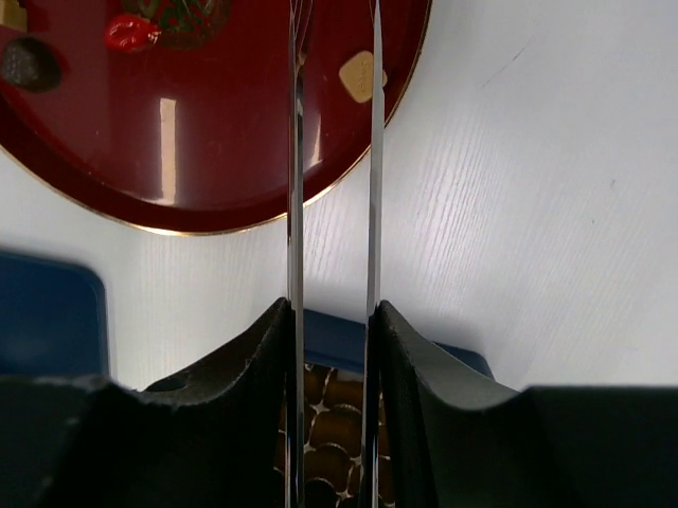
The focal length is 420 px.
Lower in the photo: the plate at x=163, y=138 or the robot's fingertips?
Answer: the robot's fingertips
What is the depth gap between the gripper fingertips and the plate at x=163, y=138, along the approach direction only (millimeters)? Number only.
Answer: 156
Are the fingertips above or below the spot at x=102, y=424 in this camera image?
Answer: above
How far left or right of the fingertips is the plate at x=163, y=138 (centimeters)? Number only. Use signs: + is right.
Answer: -11.7
